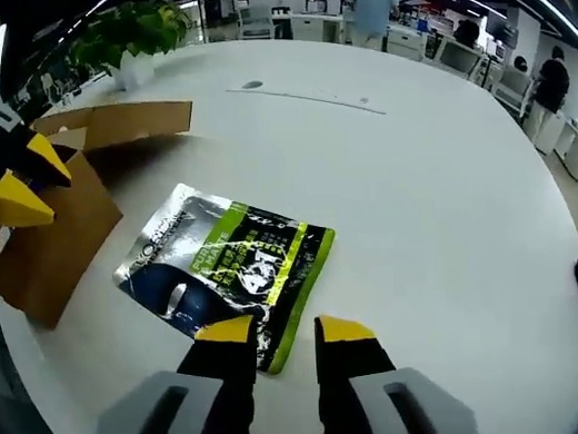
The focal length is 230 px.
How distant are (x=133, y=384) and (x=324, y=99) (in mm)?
431

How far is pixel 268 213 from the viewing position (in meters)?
0.203

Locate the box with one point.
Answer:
[45, 253]

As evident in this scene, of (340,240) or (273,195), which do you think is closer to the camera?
(340,240)

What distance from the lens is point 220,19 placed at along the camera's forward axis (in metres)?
3.838

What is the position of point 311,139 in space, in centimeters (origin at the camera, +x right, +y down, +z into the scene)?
(2.8, -9.4, 27.3)

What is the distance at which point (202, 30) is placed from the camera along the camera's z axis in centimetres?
406.1

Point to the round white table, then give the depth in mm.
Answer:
(450, 208), 205 mm

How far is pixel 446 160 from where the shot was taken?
0.254 meters

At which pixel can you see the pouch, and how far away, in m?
(228, 267), 0.172 m

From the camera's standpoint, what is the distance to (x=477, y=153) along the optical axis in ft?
0.897

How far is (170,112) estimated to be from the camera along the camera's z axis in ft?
0.740

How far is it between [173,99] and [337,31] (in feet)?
10.407

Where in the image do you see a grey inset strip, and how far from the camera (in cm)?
(304,97), 35.5 cm

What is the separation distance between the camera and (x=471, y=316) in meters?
0.136

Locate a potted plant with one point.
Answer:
(128, 36)

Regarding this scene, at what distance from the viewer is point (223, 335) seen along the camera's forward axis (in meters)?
0.086

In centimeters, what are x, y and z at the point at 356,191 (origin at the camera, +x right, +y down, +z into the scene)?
(6.5, -2.4, 21.9)

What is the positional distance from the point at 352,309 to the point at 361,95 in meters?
0.366

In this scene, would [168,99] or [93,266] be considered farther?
[168,99]

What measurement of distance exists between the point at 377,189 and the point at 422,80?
0.495m

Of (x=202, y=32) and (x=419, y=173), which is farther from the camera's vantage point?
(x=202, y=32)
